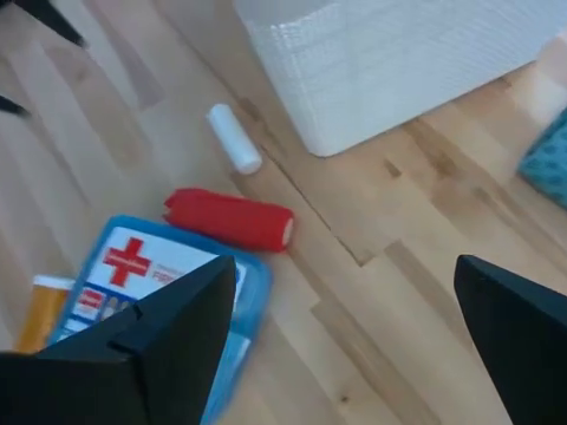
Is it the spot at [148, 156] or the spot at [512, 90] that's closer to the camera? Answer: the spot at [512, 90]
Tell me how far into the scene the spot at [345, 347] sits, measured from the camera. Use centimeters. Answer: 31.8 cm
Given the spot at [28, 213] and the spot at [494, 168], return the one farther from the camera. Answer: the spot at [28, 213]
